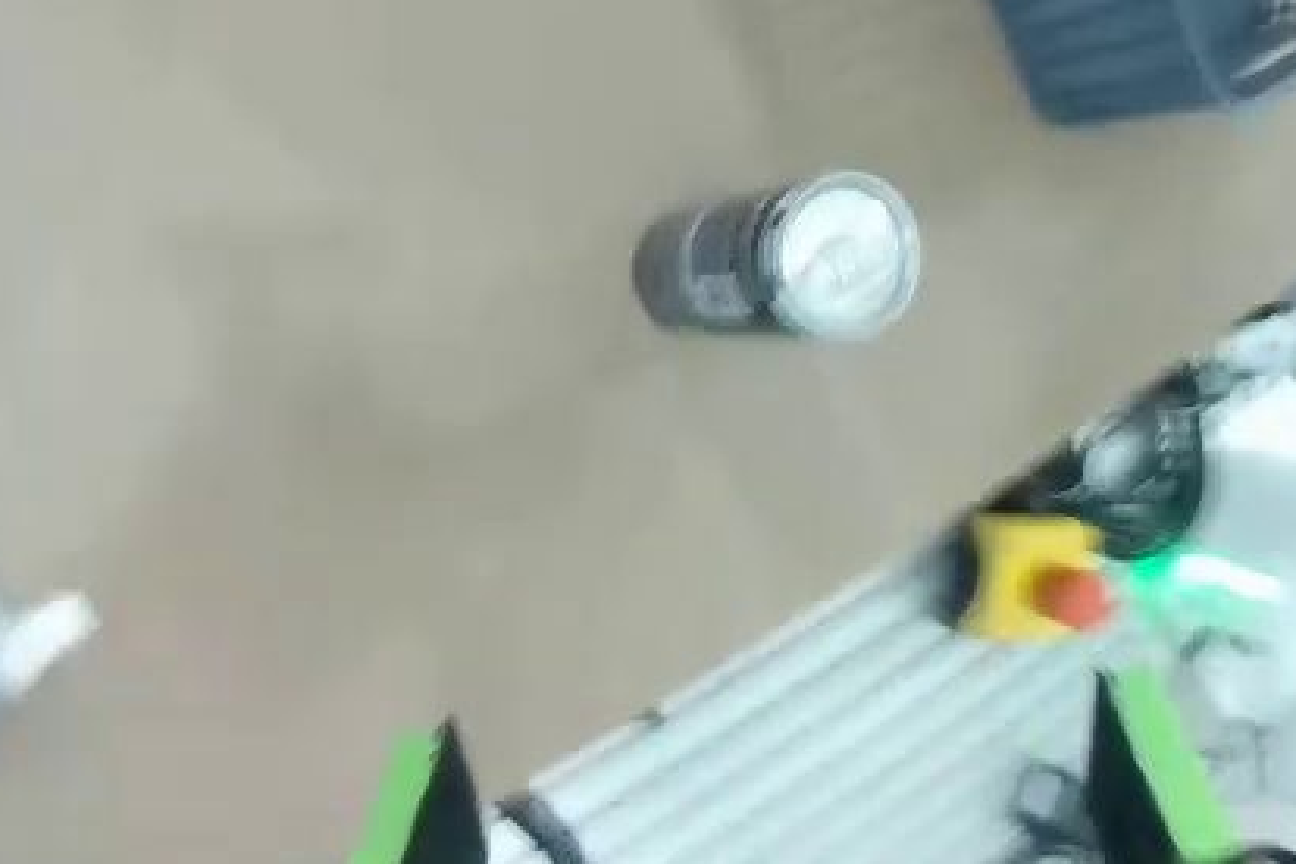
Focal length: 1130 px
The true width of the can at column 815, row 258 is 5 cm.
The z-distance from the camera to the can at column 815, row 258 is 36 cm.
